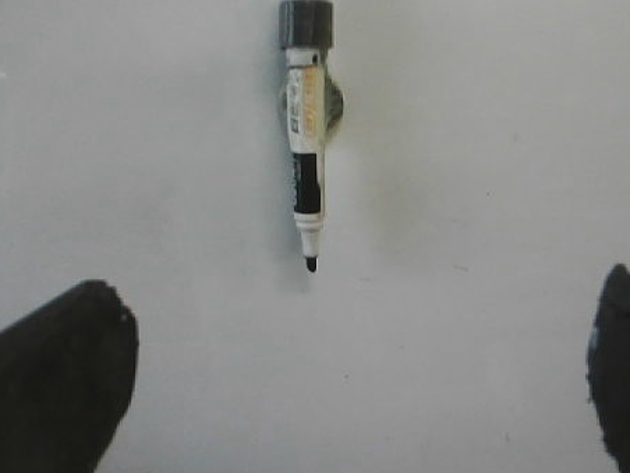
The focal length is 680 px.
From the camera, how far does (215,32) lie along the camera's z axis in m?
0.32

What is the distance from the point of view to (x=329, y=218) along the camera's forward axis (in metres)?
0.34

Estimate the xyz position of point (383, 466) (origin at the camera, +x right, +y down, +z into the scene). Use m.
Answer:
(0.038, 0.125, 0.385)

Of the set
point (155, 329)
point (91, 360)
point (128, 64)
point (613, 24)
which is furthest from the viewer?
point (155, 329)

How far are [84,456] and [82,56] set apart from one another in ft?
0.88

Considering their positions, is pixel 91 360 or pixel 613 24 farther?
pixel 613 24

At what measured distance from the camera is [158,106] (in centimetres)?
33.5

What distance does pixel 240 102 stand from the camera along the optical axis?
1.079 ft

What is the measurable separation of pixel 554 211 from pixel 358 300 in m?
0.11

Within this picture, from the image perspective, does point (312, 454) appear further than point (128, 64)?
Yes

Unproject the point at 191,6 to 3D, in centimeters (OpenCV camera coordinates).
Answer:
(-5.8, -10.8, 31.9)

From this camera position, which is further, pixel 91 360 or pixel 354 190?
pixel 354 190

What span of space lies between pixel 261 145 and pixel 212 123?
0.03m

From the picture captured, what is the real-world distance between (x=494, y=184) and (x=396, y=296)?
0.08 meters

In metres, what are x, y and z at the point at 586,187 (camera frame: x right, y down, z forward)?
(0.131, -0.023, 0.322)

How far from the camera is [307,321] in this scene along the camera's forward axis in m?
0.36

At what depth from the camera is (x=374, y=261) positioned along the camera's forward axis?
1.139 ft

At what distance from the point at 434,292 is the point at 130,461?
19.5cm

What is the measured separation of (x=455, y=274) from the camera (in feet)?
1.13

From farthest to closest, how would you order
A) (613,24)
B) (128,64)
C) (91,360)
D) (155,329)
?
(155,329) > (128,64) > (613,24) > (91,360)

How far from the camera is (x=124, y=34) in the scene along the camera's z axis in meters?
0.33

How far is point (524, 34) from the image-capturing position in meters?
0.30

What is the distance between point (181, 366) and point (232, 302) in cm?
4.7
